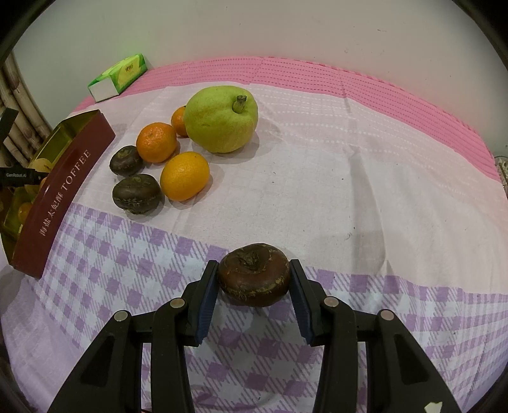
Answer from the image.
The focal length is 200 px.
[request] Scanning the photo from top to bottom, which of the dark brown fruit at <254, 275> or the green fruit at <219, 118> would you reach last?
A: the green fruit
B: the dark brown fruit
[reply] B
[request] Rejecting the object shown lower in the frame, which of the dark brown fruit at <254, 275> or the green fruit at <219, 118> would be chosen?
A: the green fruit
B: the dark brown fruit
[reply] A
